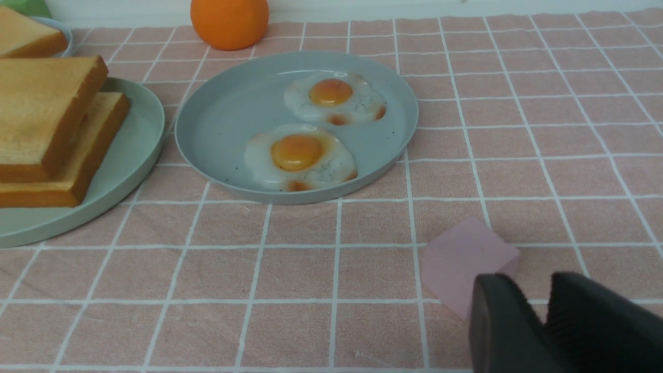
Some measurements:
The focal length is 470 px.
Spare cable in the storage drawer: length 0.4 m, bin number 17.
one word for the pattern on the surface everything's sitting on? Grid
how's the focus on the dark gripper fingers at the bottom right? Soft and a bit blurry
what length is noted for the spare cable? The spare cable is noted as 0.4 m long.
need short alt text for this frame Fried eggs and toast on plates
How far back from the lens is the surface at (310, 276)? approx. 27.9 centimetres
